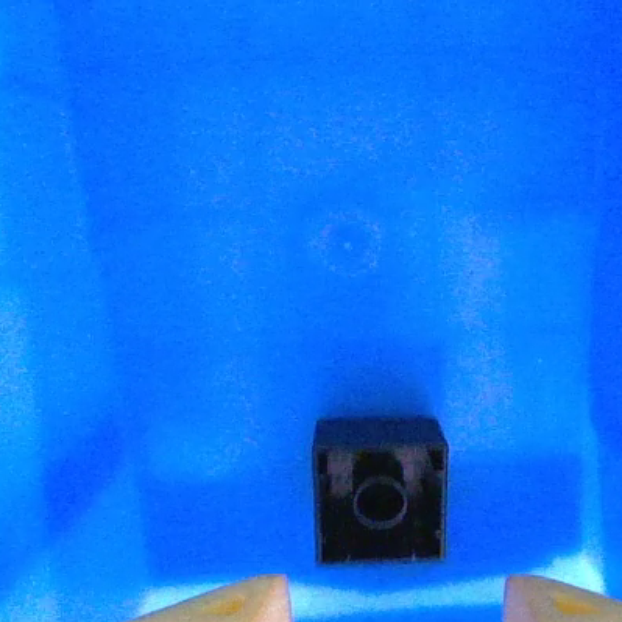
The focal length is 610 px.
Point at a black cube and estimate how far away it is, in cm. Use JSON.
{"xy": [381, 468], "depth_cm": 14.4}
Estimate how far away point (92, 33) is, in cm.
13.3
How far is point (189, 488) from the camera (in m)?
0.163
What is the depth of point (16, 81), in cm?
11.8
